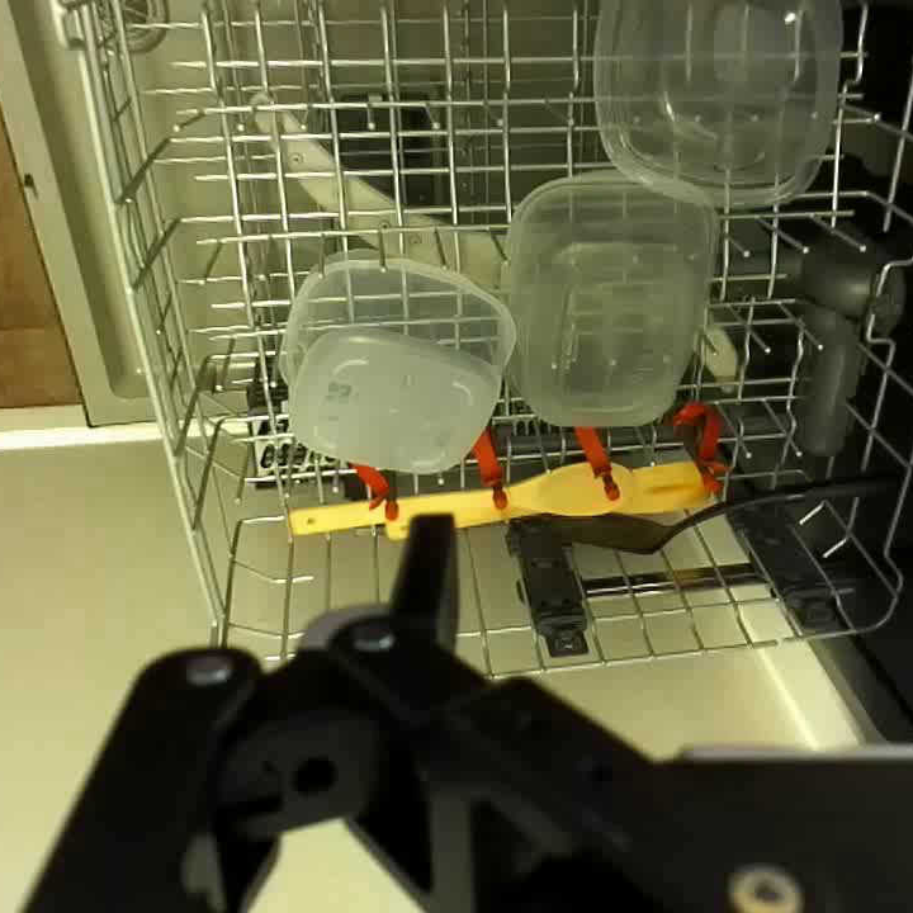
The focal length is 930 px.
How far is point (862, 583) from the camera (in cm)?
80.3
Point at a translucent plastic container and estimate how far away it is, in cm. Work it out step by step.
Position in the image: (714, 67)
Opposite edges: (597, 103), (836, 103)
Apparent span = 836 - 597 = 239 px
True span ≈ 15.6 cm
Distance = focal length · true span / apparent span = 930 · 15.6 / 239 = 60.7 cm
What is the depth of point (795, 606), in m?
0.81
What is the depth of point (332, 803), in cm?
11.5
